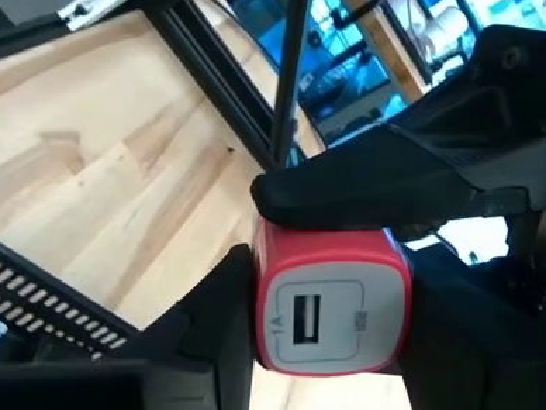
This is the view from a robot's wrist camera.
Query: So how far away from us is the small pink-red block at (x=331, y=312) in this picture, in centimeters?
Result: Approx. 8.6 centimeters.
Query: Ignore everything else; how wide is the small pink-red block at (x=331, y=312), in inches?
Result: Approx. 1.1 inches.
